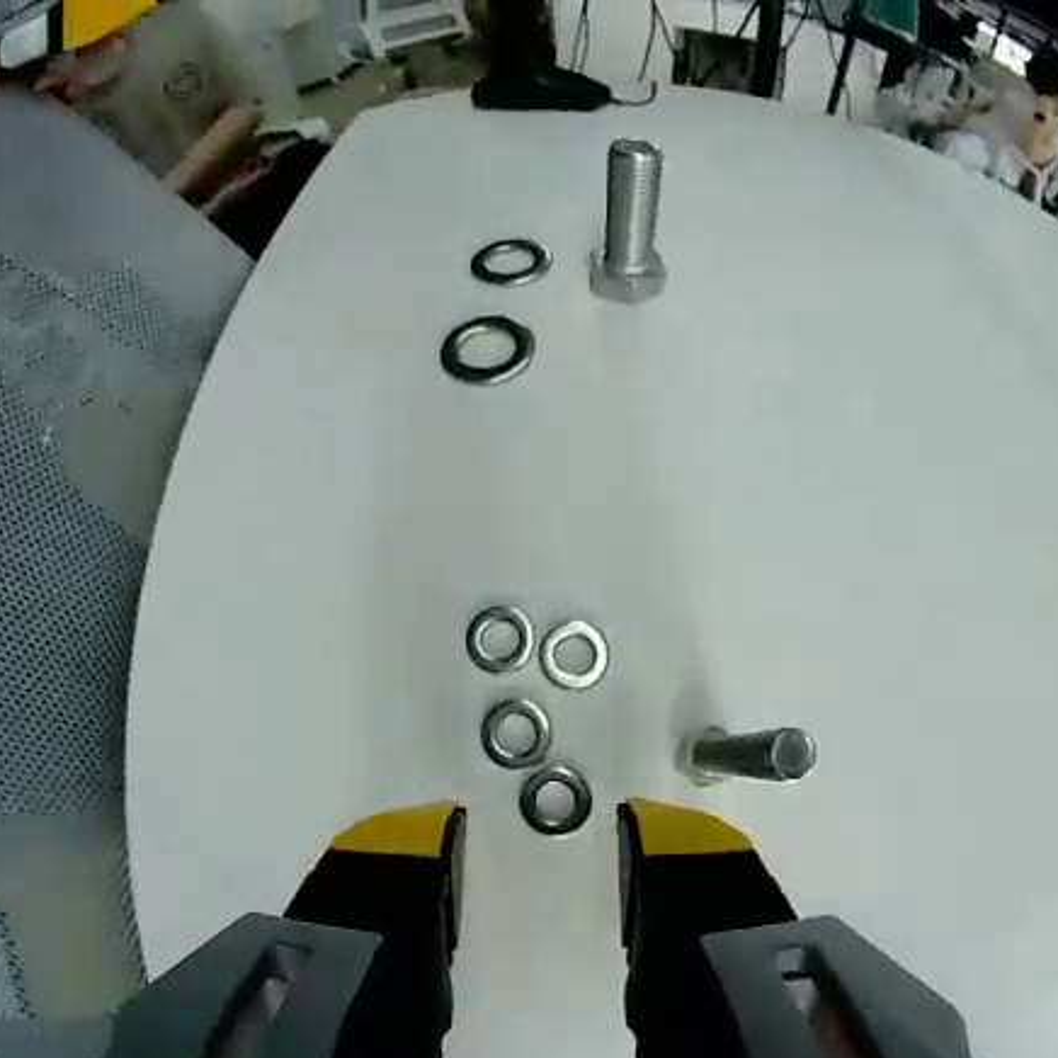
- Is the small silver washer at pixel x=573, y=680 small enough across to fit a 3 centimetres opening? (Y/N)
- Y
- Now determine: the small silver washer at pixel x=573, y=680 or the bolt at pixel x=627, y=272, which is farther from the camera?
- the bolt
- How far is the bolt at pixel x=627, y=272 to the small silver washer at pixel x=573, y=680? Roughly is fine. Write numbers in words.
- fifteen centimetres
